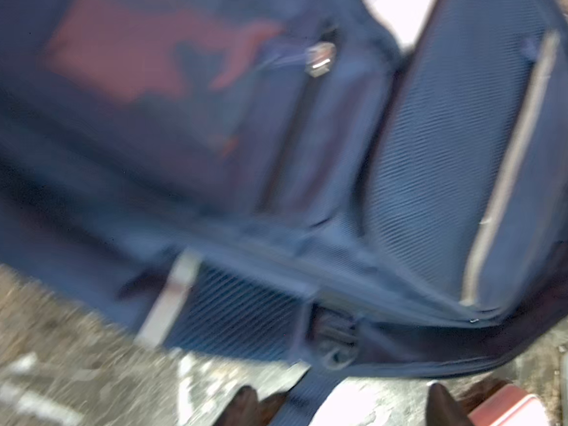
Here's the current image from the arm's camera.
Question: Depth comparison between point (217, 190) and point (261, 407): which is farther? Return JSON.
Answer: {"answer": "point (261, 407)"}

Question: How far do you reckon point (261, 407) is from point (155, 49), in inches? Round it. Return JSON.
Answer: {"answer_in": 8}

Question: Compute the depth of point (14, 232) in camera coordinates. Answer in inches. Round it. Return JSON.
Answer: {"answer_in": 6}

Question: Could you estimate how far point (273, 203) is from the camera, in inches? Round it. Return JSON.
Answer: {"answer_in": 7}

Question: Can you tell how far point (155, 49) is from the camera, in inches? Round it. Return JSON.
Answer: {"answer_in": 7}

